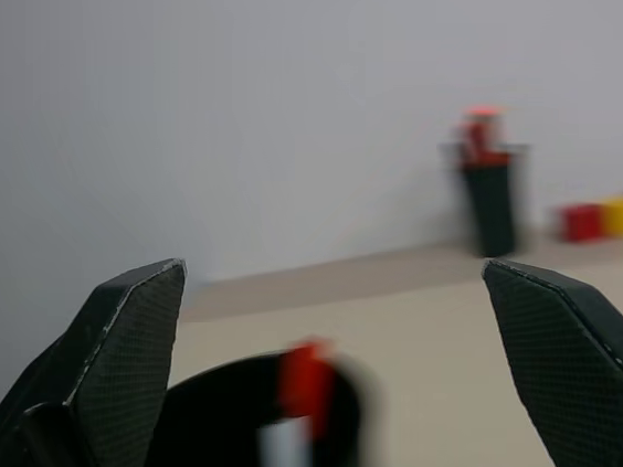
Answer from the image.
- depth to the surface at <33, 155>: 780mm
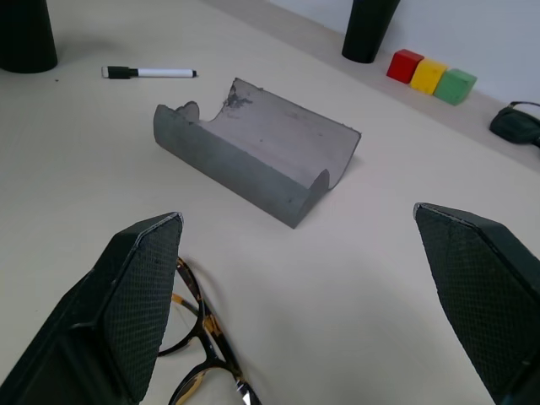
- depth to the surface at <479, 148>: 384mm
